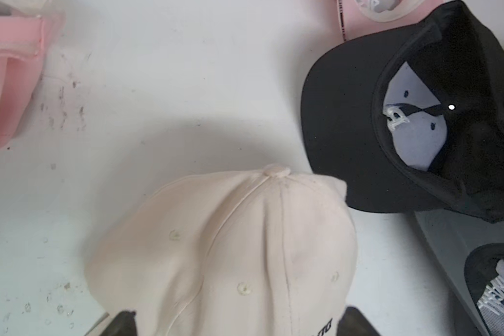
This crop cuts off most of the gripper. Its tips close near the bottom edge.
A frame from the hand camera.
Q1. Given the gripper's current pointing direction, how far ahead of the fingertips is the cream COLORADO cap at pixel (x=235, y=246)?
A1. 0.090 m

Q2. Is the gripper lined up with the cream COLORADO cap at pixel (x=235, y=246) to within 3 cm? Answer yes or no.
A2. No

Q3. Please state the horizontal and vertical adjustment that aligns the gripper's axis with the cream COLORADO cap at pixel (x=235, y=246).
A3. Left: 0.004 m, then down: 0.058 m

